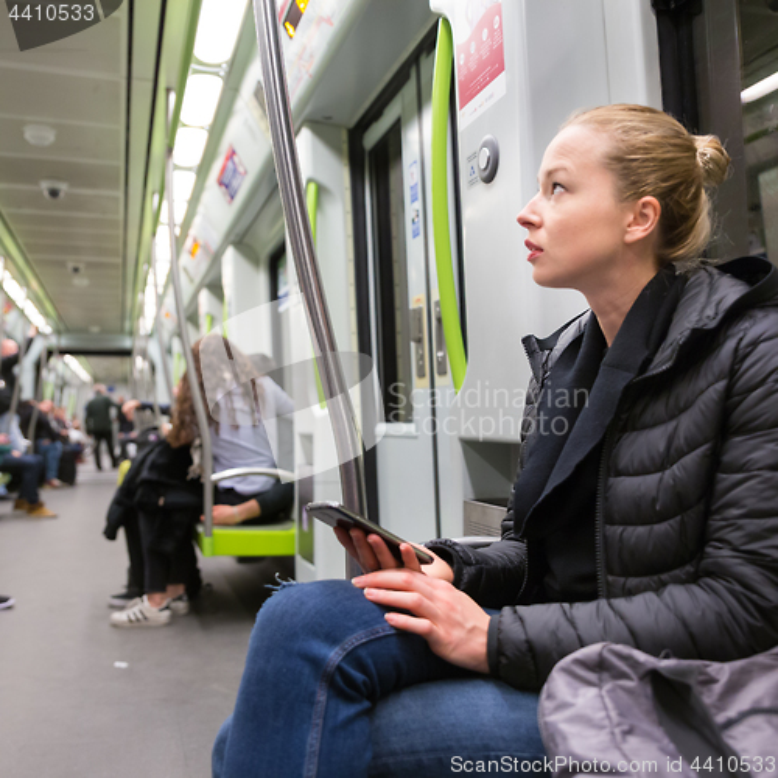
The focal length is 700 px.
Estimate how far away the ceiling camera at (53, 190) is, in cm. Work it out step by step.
Opposite edges: (39, 187), (68, 187)
True size ≈ 15.3 cm
Size in pixels = 68 - 39 = 29 px
Depth = focal length × true size / size in pixels = 700 × 15.3 / 29 = 369.3 cm
